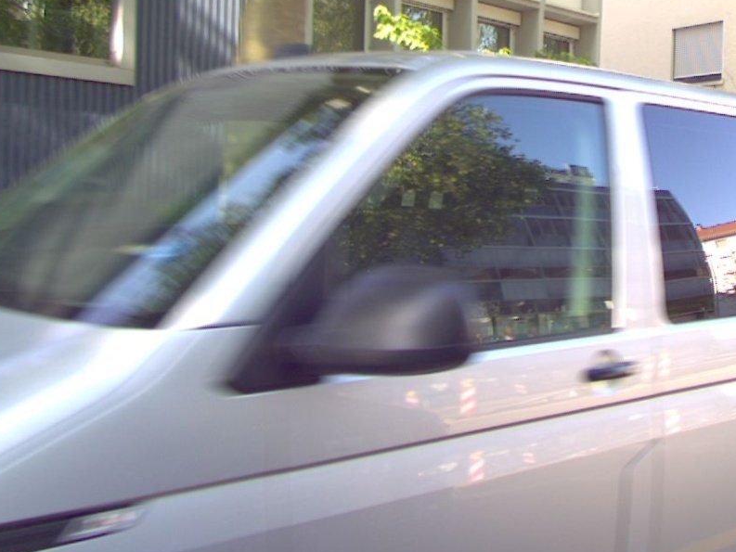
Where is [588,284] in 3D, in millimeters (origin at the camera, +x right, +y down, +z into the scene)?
(577, 20, 2377)

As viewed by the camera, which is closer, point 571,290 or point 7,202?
point 571,290

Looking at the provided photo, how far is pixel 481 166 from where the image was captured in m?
1.96

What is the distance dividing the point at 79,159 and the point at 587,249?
63.8 inches

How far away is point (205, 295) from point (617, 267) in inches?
68.4

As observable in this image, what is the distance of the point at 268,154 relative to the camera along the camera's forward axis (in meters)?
1.99

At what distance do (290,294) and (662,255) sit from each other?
1.59 meters

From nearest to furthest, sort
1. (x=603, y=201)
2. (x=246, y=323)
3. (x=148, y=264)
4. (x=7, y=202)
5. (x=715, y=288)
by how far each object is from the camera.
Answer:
(x=148, y=264) → (x=603, y=201) → (x=715, y=288) → (x=7, y=202) → (x=246, y=323)

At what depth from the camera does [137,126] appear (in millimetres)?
2767

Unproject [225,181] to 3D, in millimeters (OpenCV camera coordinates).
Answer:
(-300, -192, 1961)

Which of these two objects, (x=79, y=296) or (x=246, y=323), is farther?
(x=246, y=323)

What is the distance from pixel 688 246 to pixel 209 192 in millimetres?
1189

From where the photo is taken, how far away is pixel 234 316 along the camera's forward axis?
354 cm

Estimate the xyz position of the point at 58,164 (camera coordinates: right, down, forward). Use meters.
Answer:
(-0.97, -0.34, 2.95)

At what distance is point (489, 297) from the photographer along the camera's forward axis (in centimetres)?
266

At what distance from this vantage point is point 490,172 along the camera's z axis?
2.03 metres

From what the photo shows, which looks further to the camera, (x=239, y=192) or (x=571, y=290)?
(x=571, y=290)

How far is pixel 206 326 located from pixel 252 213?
1667mm

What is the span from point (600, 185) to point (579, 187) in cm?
6

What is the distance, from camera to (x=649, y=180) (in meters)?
2.40

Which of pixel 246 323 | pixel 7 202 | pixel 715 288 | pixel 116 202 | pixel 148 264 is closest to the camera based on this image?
pixel 148 264

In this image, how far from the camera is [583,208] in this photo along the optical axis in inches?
94.7

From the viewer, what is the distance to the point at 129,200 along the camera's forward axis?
6.56 feet
